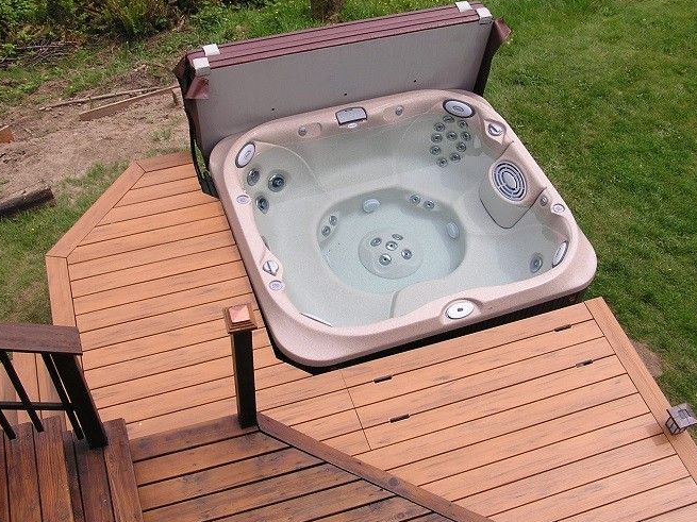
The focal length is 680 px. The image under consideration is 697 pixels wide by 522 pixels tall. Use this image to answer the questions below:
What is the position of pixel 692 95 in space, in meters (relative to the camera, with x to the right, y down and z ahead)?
(2.83, -1.37, 5.63)

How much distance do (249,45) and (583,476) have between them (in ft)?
9.86

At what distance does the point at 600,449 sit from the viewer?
3273 millimetres

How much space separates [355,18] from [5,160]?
3227 mm

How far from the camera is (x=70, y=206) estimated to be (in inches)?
182

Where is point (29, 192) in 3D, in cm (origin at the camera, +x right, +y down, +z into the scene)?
(-213, -45, 453)

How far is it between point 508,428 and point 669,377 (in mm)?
1284

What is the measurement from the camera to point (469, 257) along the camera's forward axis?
14.6 feet

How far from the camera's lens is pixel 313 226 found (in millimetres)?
4576

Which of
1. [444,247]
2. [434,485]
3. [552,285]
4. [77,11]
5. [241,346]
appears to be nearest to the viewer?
[241,346]

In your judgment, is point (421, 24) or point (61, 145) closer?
point (421, 24)

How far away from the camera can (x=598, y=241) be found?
4.64 m

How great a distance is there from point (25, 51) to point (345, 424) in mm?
4856

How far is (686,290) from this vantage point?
437 cm

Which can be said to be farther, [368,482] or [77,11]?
[77,11]

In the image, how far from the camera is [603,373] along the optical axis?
3528mm

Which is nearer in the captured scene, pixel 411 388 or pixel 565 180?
pixel 411 388

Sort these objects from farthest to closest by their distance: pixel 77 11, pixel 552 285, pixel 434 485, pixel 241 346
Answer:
pixel 77 11
pixel 552 285
pixel 434 485
pixel 241 346

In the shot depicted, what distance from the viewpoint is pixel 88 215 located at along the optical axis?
4115 mm

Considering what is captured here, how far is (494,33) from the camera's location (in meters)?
4.40

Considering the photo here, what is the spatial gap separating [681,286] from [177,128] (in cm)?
375

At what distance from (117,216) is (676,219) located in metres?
3.73

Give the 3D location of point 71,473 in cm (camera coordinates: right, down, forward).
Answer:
(-101, 78, 249)
